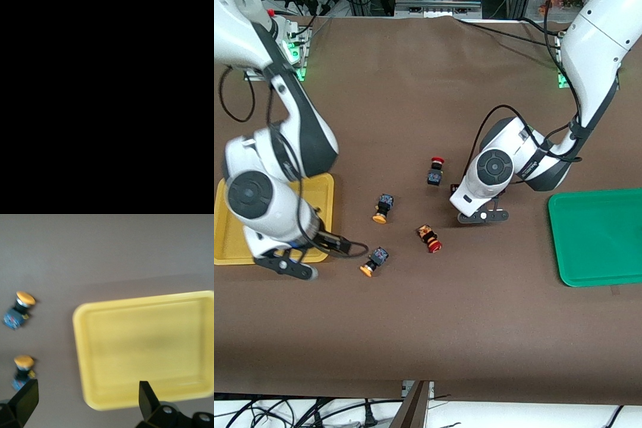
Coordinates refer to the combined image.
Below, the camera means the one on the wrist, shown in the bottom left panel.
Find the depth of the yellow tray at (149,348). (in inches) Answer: 16.9 inches.
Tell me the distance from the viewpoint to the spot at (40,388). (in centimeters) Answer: 43.3 centimeters.
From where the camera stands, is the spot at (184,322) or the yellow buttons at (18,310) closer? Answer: The yellow buttons at (18,310).
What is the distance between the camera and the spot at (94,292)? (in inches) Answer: 15.6 inches.
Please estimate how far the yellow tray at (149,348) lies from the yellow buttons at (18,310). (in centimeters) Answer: 31.6 centimeters.
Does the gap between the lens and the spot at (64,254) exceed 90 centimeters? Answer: Nope.
